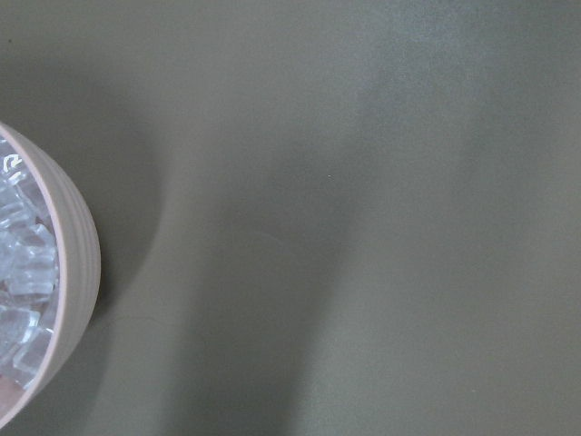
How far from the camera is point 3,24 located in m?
0.32

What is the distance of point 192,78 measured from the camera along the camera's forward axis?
0.30 m

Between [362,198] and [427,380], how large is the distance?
13.1 cm

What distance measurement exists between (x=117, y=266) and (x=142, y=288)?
0.03 m

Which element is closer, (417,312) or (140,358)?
(417,312)

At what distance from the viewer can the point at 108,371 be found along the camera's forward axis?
0.31 metres

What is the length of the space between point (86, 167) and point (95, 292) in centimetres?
10.2

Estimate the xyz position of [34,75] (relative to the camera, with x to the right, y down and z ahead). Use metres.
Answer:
(-0.196, -0.107, 0.318)

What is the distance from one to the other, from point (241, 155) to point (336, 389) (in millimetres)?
177

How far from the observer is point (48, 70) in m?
0.32

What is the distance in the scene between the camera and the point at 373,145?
29.0cm

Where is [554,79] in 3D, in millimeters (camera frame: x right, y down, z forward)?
(174, -91, 278)

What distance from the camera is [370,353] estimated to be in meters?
0.29

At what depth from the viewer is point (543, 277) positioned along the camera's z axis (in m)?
0.28

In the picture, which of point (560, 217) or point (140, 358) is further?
point (140, 358)

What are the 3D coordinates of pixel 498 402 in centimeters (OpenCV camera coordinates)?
(13.9, 12.5, 28.0)

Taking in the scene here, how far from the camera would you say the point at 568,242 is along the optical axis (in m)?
0.28

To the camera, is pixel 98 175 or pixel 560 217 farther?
pixel 98 175

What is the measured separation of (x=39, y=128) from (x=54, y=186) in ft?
0.41

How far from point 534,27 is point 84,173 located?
33.2 cm

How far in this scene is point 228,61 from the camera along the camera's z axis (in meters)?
0.30
